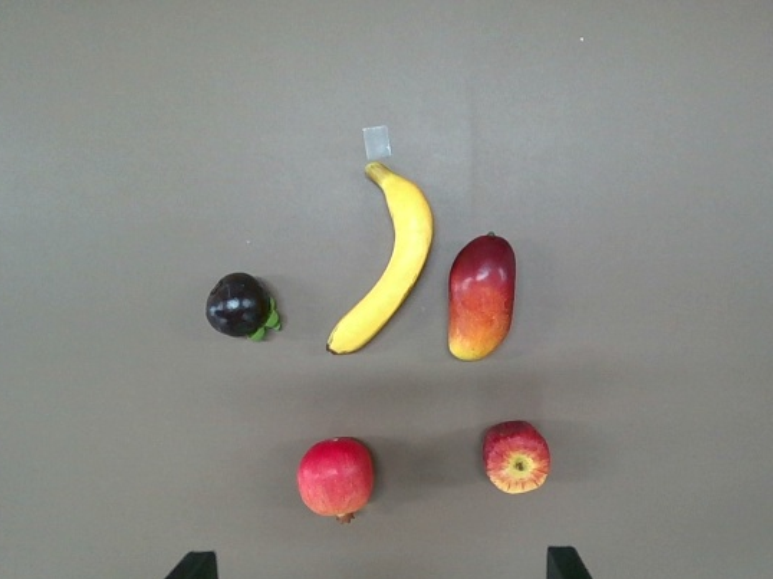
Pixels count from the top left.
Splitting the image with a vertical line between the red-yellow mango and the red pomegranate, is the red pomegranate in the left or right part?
left
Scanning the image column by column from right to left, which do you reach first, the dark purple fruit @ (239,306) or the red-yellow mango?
the red-yellow mango
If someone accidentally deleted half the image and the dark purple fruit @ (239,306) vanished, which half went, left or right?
left
